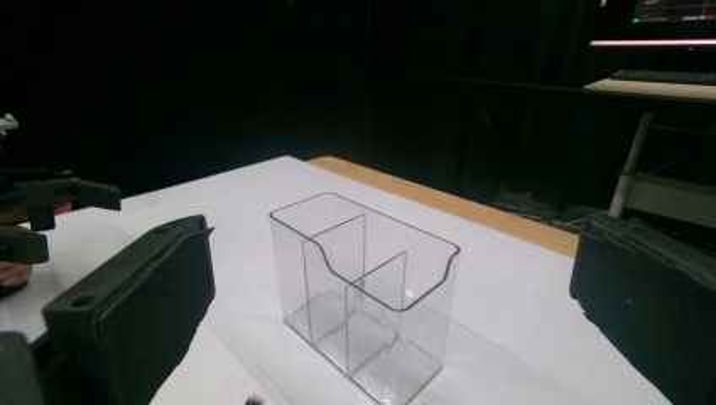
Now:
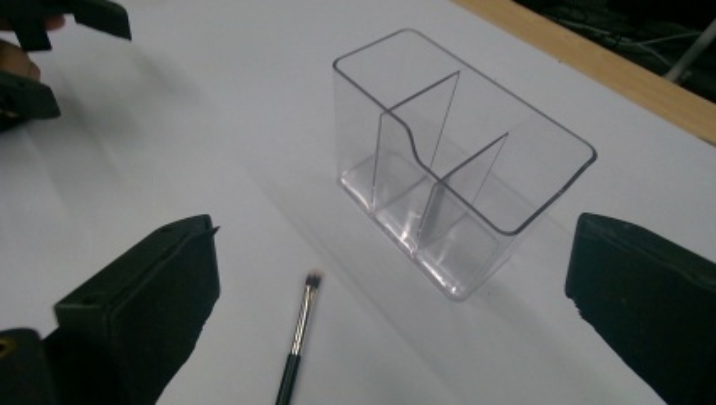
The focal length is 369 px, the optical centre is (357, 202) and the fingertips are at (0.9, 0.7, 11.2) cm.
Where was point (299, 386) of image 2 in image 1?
out of view
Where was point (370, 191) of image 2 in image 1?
[309, 323]
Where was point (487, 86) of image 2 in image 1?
[385, 221]
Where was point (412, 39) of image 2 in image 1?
[331, 198]
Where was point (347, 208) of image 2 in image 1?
[290, 341]
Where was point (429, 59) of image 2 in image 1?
[343, 208]
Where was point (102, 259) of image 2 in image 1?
out of view
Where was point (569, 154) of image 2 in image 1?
[443, 254]
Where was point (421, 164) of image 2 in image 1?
[334, 273]
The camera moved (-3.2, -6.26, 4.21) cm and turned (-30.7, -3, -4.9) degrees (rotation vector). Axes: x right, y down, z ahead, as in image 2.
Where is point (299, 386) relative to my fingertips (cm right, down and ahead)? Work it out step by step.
In image 1: out of view, so can't triangulate
Estimated depth: about 20.1 cm
Right of the camera = (x - centre x) * depth / focal length = (299 - 357) * 20.1 / 369 = -3.2 cm
Down from the camera = (y - centre y) * depth / focal length = (386 - 202) * 20.1 / 369 = 10.0 cm
Offset = (right, down, depth) - fingertips = (-3.2, 10.0, 20.1) - (0.9, 0.7, 11.2) = (-4.1, 9.3, 8.9) cm
Between the fingers? no
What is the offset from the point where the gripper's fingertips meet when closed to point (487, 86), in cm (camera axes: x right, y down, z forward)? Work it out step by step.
In image 1: (385, 221)
Lens distortion: small
Corrected for the turn = (385, 221) rotated by (30.7, 3, 4.9) degrees = (417, 11)
Parallax in y = 11 - 86 = -75 px
Pixels from centre = 11 - 202 = -191 px
Depth = (focal length * move down - pixels from centre * move ahead) / parallax = (369 * (-6.26) - (-191) * 4.21) / (-75) = (-2309.94 - (-804.11)) / (-75) = -1505.83 / (-75) = 20.1 cm
Right of the camera = (x - centre x) * depth / focal length = (487 - 357) * 20.1 / 369 = 7.1 cm
Down from the camera = (y - centre y) * depth / focal length = (86 - 202) * 20.1 / 369 = -6.3 cm
Offset = (right, down, depth) - fingertips = (7.1, -6.3, 20.1) - (0.9, 0.7, 11.2) = (6.2, -7.0, 8.9) cm
Between the fingers? no
